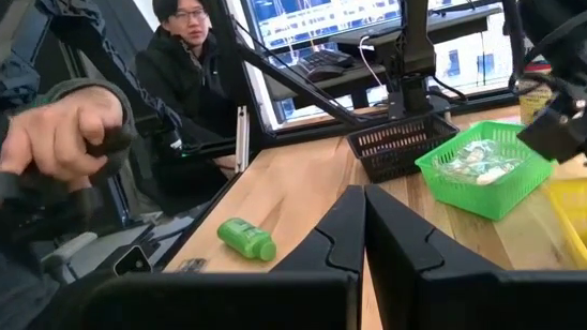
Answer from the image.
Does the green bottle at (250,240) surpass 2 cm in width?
Yes.
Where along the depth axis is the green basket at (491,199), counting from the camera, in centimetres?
Around 37.0 cm.
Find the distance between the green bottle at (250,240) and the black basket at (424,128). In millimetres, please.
Around 357 mm.
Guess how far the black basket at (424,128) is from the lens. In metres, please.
Around 0.618 m.
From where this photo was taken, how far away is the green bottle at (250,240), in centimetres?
Around 42.2 cm.
